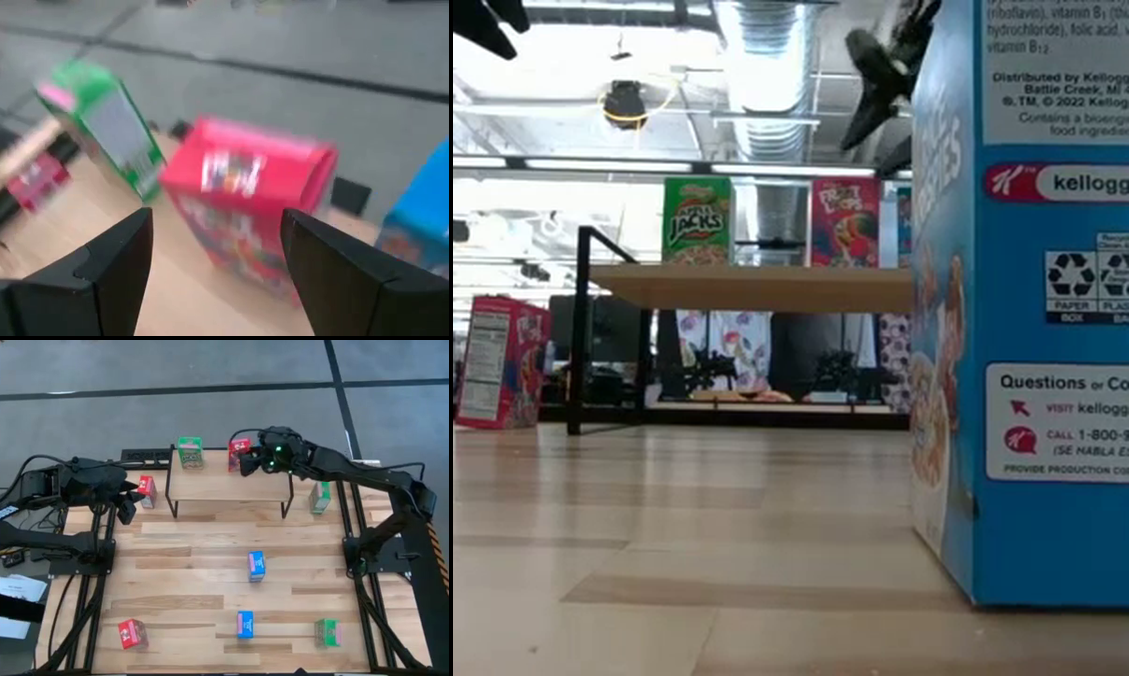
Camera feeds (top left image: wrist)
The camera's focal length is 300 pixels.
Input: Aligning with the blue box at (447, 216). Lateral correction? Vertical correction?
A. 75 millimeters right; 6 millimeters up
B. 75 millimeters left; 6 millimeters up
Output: A
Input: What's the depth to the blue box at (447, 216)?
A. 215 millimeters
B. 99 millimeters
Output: B
